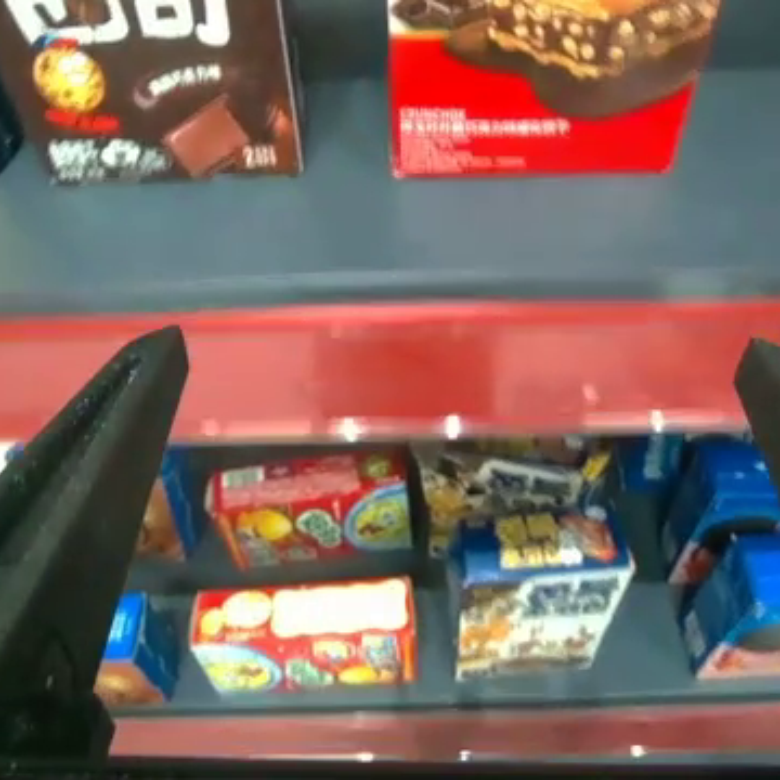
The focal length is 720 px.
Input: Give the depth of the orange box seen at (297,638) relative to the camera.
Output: About 45.6 cm
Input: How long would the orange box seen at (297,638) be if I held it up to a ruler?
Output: About 14.2 cm
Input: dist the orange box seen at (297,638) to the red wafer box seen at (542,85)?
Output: About 35.9 cm
